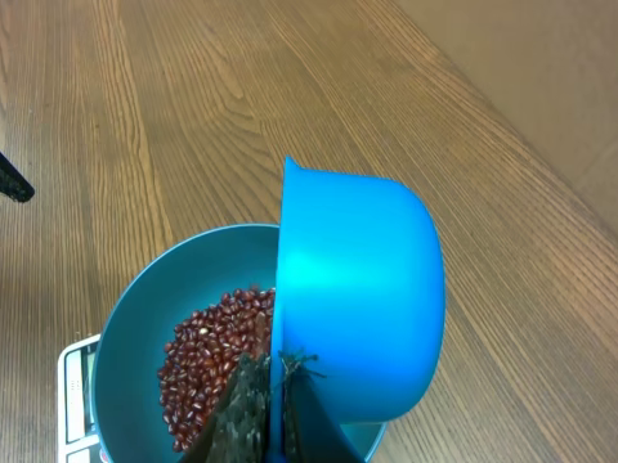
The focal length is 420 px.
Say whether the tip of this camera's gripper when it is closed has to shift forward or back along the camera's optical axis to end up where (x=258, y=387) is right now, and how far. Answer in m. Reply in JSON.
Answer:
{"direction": "back", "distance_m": 0.019}

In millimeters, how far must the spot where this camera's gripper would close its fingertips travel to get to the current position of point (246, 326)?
198

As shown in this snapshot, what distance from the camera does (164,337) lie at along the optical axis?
0.284 m

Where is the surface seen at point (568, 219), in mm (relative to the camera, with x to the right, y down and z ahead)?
(238, -11, 398)

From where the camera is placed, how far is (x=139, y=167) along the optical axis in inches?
17.31

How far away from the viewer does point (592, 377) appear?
1.055 ft

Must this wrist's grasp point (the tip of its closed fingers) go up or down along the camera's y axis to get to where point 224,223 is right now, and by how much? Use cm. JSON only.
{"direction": "up", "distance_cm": 4.2}

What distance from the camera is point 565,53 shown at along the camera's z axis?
38.0 centimetres

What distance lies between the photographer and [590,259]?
37.5 centimetres

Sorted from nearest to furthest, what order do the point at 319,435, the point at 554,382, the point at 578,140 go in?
the point at 319,435 < the point at 554,382 < the point at 578,140

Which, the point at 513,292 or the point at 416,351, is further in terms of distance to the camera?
the point at 513,292

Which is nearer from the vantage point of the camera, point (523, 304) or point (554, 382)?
point (554, 382)

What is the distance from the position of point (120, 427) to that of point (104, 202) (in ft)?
0.845

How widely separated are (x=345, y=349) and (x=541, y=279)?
329mm

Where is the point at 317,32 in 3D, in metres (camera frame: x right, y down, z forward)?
(0.011, -0.271, 0.567)

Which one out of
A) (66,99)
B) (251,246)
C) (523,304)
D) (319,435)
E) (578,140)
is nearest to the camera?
(319,435)

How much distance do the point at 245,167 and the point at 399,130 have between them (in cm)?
17.4

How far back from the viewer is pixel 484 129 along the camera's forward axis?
1.520 ft

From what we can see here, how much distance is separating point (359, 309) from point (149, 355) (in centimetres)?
22.4

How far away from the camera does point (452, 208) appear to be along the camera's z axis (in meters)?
0.405

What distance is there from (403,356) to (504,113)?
17.68 inches

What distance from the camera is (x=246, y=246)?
0.939ft

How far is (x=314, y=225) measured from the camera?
10.1 cm

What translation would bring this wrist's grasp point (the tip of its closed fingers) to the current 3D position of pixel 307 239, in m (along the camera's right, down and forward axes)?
(0.006, -0.032, 0.003)

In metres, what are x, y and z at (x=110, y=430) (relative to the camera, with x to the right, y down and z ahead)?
(-0.106, 0.106, 0.215)

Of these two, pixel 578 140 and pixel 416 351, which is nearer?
pixel 416 351

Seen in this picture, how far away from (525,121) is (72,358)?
1.574ft
